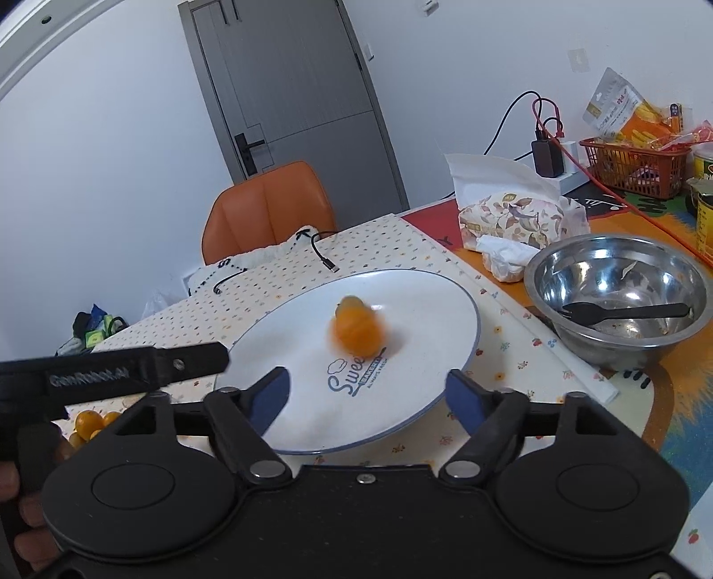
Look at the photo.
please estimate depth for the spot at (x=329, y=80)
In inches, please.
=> 59.9 in or so.
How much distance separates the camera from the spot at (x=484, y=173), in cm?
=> 33.1 cm, roughly.
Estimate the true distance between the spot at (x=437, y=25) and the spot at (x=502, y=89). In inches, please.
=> The distance is about 14.5 in.
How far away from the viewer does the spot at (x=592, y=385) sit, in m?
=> 0.167 m.
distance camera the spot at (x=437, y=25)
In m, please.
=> Maybe 0.835 m.
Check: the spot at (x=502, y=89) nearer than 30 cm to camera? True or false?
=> False.
